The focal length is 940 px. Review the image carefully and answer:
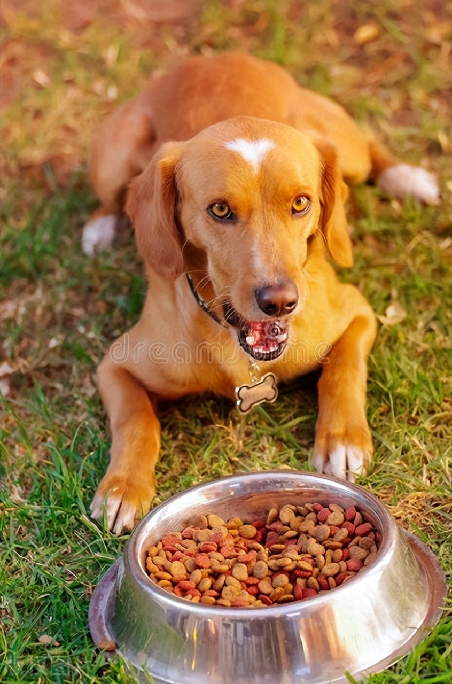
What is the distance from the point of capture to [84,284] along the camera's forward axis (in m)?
4.88

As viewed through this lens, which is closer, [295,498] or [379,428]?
[295,498]

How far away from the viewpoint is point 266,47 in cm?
649

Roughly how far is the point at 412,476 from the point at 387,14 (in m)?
4.13

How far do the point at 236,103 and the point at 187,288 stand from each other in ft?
3.46

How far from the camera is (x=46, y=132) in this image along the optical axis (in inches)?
238

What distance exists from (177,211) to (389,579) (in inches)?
63.8

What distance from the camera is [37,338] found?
15.2 ft

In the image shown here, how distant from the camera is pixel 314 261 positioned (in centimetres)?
375

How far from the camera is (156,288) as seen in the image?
3945 millimetres

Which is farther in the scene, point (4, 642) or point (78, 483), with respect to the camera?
point (78, 483)

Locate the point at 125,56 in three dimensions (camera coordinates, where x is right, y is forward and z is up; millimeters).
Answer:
(-697, 6488, 1971)

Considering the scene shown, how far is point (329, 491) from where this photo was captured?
123 inches

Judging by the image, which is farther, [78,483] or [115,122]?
[115,122]

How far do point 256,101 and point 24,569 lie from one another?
2319mm

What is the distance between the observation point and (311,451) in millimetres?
3672

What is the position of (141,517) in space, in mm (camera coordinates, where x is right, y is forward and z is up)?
(-303, 3377, -630)

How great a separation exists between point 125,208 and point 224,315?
71cm

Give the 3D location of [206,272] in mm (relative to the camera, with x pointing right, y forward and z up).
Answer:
(-74, 3545, 263)

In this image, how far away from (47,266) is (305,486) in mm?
2440

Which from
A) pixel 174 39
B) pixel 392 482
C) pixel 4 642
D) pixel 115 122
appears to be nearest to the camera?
pixel 4 642

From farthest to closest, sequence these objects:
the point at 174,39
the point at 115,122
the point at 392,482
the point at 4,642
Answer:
the point at 174,39 > the point at 115,122 > the point at 392,482 > the point at 4,642

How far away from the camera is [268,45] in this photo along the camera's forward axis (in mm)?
6496
